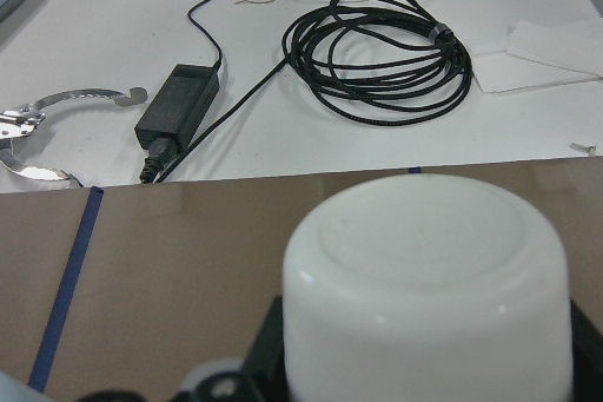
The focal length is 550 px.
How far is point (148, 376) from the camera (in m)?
0.310
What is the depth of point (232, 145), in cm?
55.2
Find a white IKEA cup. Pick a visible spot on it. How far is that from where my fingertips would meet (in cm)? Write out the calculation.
Where the fingertips would meet: at (419, 319), depth ≈ 16.0 cm
White IKEA cup: at (425, 281), depth ≈ 10.0 cm
Forward = object depth - fingertip depth = 10.0 - 16.0 = -6.0 cm
Right of the fingertips ≈ -0.3 cm
Down from the fingertips ≈ -2.9 cm
Total distance = √(forward² + right² + down²) = √((-6.0)² + (-0.3)² + (-2.9)²) = 6.7 cm
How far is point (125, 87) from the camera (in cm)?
61.3
